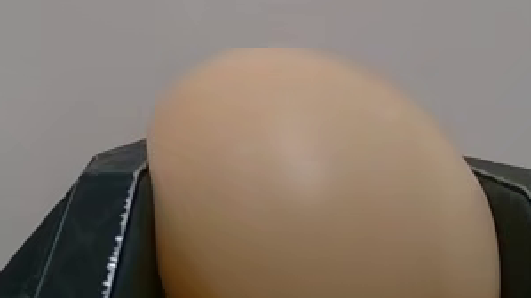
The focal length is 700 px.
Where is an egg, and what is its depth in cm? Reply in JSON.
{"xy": [325, 235], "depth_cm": 7.2}
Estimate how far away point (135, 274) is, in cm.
6.8
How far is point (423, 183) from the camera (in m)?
0.076
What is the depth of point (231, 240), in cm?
7.4
